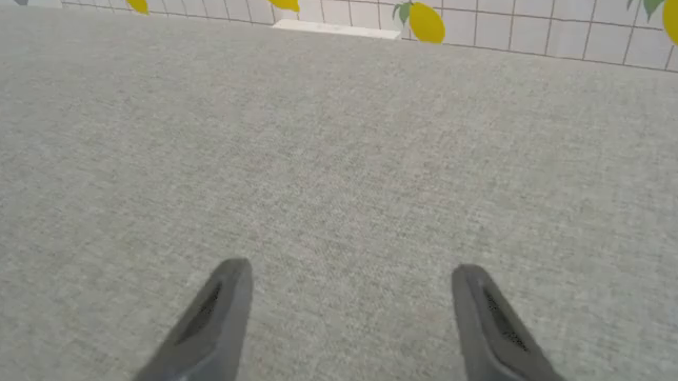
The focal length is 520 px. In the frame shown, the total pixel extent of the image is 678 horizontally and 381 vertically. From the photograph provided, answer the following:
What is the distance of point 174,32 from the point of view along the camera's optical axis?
290 mm

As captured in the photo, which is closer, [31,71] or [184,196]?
[184,196]

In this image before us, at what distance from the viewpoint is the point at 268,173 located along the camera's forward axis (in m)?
0.17

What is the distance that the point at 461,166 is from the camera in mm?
164

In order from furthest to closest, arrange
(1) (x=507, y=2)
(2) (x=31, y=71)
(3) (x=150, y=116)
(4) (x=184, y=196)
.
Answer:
(1) (x=507, y=2) > (2) (x=31, y=71) > (3) (x=150, y=116) > (4) (x=184, y=196)

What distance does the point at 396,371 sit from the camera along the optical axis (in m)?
0.11

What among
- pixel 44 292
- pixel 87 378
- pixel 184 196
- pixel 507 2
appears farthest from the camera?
pixel 507 2

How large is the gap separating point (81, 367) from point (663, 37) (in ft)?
2.43

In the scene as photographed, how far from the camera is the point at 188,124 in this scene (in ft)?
0.66

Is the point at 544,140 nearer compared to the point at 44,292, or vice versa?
the point at 44,292

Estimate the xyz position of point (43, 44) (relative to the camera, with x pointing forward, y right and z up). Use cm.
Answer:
(29.5, -16.7, 8.2)

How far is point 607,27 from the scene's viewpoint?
2.206 ft

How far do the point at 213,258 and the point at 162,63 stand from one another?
0.15m

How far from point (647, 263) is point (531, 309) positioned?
0.110ft

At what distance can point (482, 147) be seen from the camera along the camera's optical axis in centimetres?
17.2

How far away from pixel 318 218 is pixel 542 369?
8.3 cm

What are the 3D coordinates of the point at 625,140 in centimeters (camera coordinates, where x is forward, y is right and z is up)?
(17.0, 9.3, 1.6)

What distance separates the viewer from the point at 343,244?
140 millimetres

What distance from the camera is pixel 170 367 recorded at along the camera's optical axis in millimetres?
79

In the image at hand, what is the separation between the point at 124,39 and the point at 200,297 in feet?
0.78

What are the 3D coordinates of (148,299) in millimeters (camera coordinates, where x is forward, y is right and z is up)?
(130, -48, -28)

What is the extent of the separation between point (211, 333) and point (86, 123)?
15.5 cm

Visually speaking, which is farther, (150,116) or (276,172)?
(150,116)
